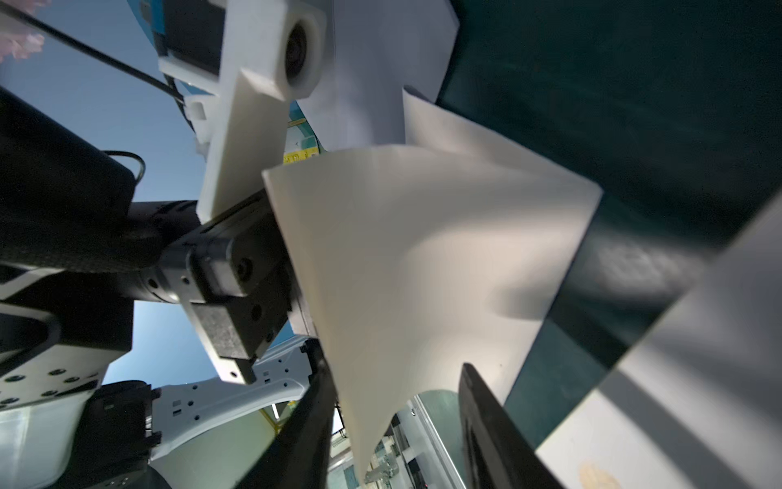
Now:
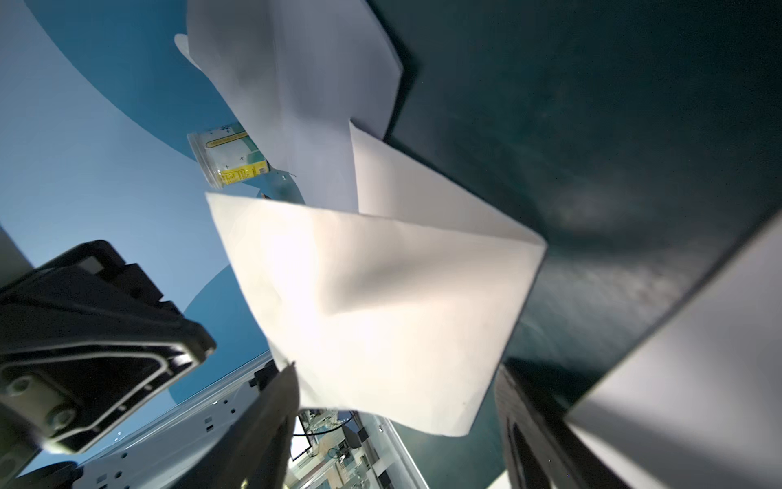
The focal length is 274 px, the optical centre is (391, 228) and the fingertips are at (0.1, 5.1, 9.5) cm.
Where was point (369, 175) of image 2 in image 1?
[420, 140]
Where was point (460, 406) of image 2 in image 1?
[496, 368]
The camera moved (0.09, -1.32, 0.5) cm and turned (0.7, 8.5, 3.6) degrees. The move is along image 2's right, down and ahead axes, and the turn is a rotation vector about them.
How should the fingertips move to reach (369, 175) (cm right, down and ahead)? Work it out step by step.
Same point in image 1: (420, 140)
Lens distortion: small, but non-square pixels can throw off triangulation
Depth by eye ≈ 12.5 cm
Right of the camera = (x − centre x) × depth / focal length = (369 − 391) × 12.5 / 274 = -1.0 cm
Down from the camera = (y − centre y) × depth / focal length = (175 − 228) × 12.5 / 274 = -2.4 cm
From the fingertips = (right, down, depth) − fingertips = (-1.0, -2.4, 12.5) − (0.1, 5.1, 9.5) = (-1.1, -7.5, 3.0) cm
If I closed now, would that point be between the fingertips? no
